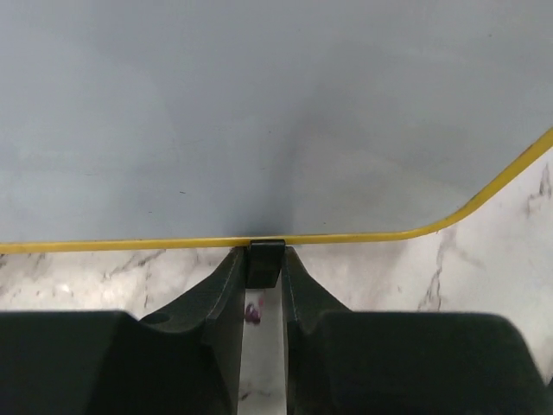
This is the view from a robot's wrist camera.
[request] Tell me how far it is between the point at x=213, y=371 and the point at x=538, y=194.
a. 205 mm
b. 48 mm
c. 23 mm
d. 99 mm
[reply] a.
[request] Find the distance between the point at x=538, y=194 and the camera.
a. 117 mm
b. 71 mm
c. 191 mm
[reply] c.
[request] What depth does the camera see the point at x=237, y=271 at?
a. 68 mm
b. 114 mm
[reply] b.
[request] depth of the point at x=386, y=187
a. 65 mm
b. 134 mm
[reply] b.
[request] What's the range from the camera to the point at x=369, y=124?
a. 163 mm
b. 109 mm
c. 244 mm
d. 72 mm
[reply] b.
